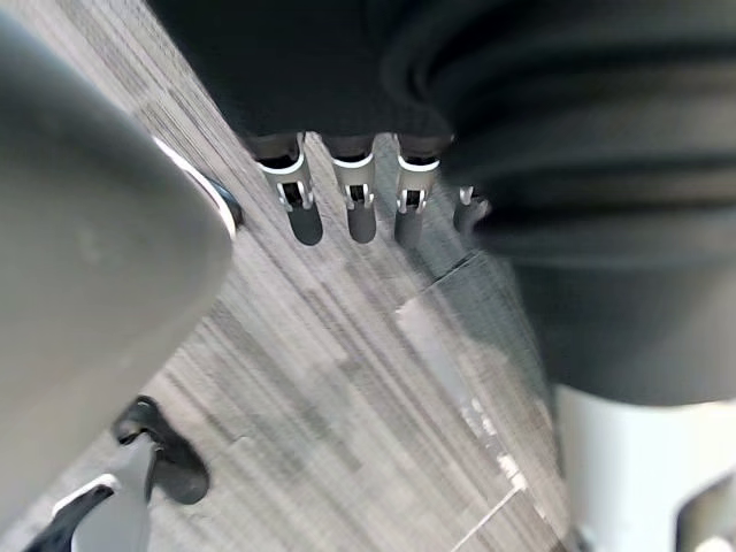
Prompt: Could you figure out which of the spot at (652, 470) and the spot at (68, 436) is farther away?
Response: The spot at (68, 436).

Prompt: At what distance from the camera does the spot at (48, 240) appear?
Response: 9.5 cm.

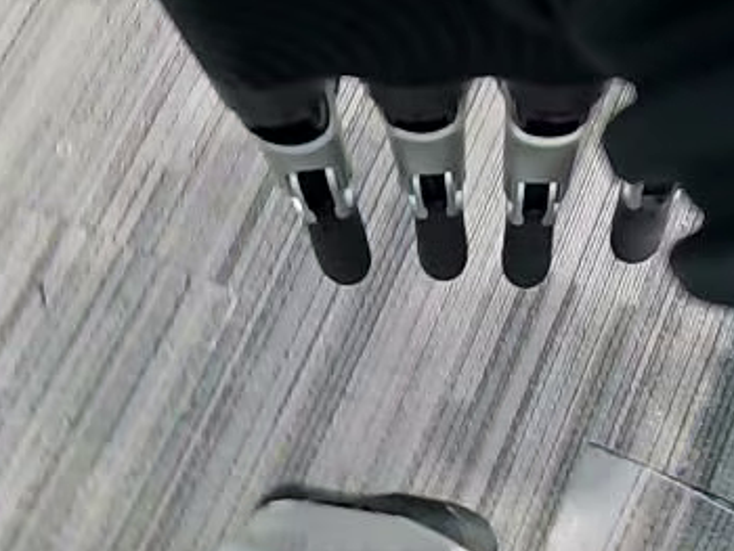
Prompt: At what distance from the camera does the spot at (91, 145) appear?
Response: 58.8 cm.

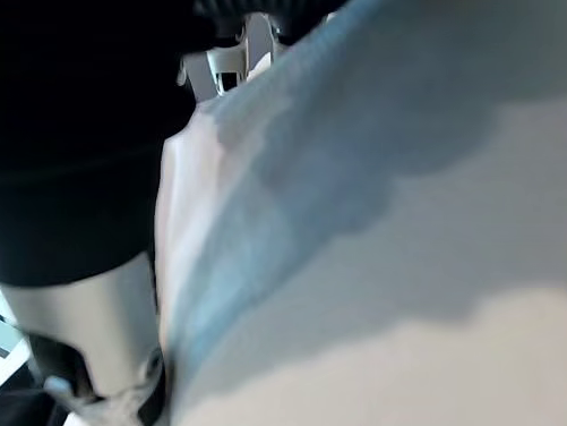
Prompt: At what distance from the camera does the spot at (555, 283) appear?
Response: 7.9 cm.

